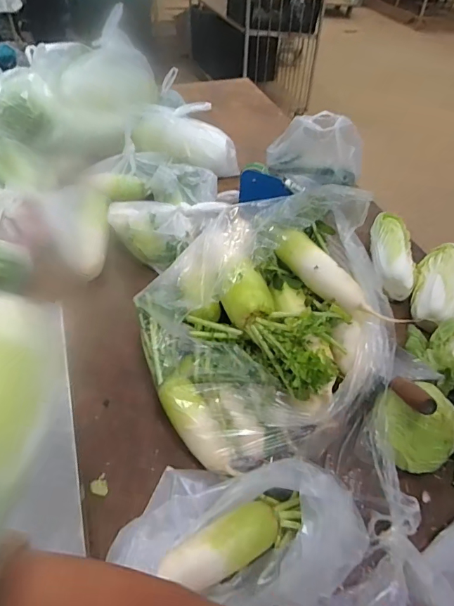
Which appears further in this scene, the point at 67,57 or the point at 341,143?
the point at 67,57

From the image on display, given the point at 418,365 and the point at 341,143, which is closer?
the point at 418,365

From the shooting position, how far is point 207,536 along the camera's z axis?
58.6 cm

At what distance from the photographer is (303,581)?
556 mm

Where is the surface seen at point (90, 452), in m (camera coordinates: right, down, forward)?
(-0.231, 0.252, 0.723)

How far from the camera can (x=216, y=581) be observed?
58.2 cm

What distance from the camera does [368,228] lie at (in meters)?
1.201

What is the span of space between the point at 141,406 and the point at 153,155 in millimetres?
875

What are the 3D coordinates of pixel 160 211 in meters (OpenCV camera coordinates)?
(-0.162, -0.223, 1.032)

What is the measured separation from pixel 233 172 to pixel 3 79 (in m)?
0.709

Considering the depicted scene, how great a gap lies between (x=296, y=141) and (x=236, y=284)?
0.760 m

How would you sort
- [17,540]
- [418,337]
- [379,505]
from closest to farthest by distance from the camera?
[17,540] → [379,505] → [418,337]

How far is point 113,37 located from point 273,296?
1.067m

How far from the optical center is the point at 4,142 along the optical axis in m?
1.074

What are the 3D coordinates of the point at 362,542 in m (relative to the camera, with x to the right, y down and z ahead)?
(0.200, 0.352, 0.628)

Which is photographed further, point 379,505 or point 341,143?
point 341,143

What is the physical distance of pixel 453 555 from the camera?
2.285 ft

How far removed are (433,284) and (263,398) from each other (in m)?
0.544

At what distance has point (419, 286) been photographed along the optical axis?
104.3 cm

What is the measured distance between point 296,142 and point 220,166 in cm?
25.5

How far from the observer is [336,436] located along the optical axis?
741mm

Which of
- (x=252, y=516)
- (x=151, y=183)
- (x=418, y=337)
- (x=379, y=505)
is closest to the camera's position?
(x=252, y=516)

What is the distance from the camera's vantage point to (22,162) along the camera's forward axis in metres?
1.078
